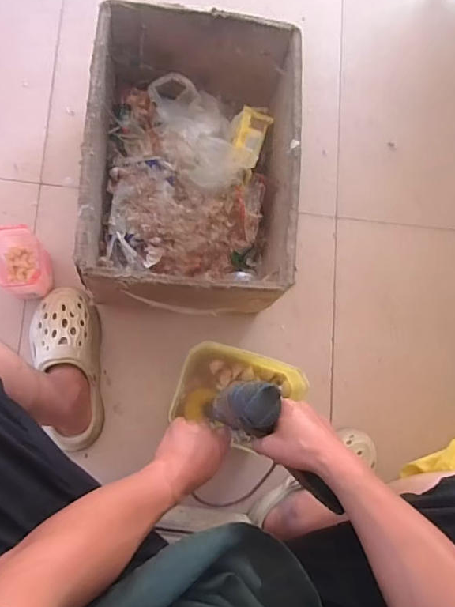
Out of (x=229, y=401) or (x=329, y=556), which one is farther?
(x=329, y=556)

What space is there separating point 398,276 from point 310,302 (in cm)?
19.3

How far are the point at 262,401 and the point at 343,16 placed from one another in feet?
3.086

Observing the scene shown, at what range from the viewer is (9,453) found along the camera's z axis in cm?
37.9

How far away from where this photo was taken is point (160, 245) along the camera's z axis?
30.91 inches

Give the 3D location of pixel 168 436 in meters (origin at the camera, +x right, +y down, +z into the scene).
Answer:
(-0.078, 0.176, 0.568)

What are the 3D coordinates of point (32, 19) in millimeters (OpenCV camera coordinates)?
(-391, -563, 927)

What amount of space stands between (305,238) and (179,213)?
0.906 ft

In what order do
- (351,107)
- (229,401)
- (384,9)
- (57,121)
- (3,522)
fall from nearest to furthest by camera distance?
(3,522), (229,401), (57,121), (351,107), (384,9)

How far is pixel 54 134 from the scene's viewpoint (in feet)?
2.889

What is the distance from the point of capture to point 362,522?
16.85 inches

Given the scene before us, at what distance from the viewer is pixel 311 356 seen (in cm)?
87.0

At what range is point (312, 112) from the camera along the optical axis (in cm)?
97.6

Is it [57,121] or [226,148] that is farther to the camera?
[57,121]

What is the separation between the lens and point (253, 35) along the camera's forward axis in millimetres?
792

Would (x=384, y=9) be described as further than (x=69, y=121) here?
Yes

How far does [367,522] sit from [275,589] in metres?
0.111

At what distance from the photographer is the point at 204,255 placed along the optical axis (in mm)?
804

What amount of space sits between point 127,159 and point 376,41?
0.664 meters

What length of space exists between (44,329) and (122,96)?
45.0cm

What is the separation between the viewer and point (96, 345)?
793mm

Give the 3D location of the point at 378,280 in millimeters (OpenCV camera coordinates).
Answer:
(304, -44, 918)

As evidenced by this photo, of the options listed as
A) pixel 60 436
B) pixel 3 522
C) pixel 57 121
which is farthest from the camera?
pixel 57 121
